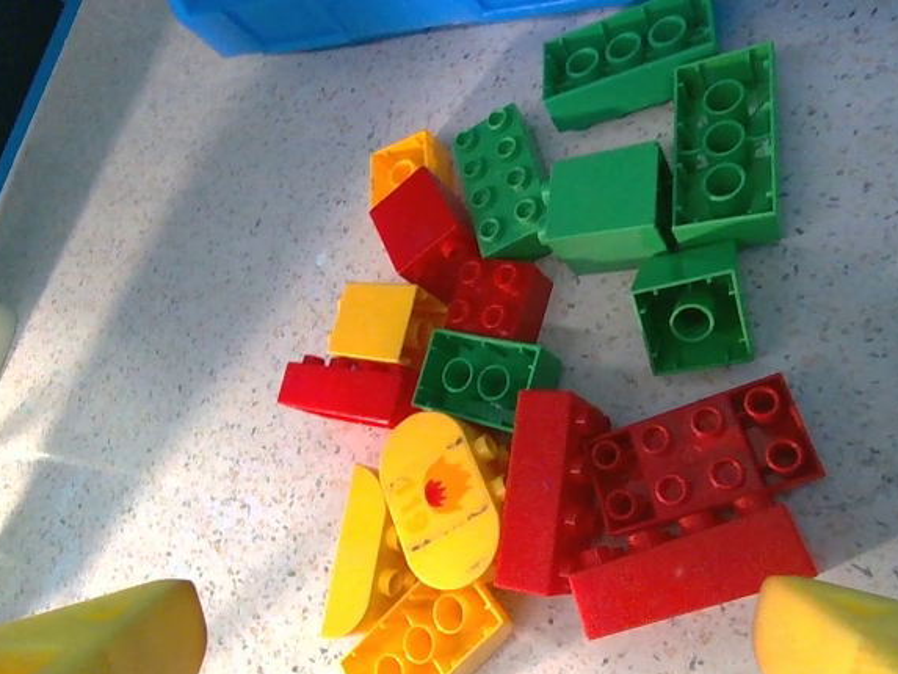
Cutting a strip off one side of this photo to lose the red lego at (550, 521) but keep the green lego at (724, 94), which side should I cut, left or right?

left

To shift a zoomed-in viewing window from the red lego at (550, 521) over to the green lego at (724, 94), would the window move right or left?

right

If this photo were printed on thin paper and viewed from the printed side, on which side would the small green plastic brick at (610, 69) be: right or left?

right

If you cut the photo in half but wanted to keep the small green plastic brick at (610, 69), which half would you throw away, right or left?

left

